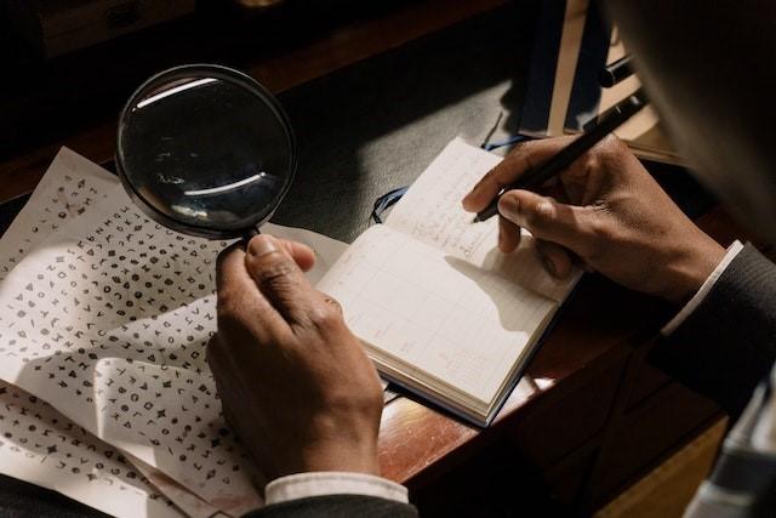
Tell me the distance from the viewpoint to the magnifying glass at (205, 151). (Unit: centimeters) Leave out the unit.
72.2

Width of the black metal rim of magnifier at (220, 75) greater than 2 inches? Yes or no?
Yes

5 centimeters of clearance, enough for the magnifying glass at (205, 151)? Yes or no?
No

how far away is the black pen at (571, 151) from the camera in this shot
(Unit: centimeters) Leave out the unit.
76.8

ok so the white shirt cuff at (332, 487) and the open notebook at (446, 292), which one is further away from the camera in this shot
open notebook

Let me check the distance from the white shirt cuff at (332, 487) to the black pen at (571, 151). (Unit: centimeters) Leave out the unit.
23.9

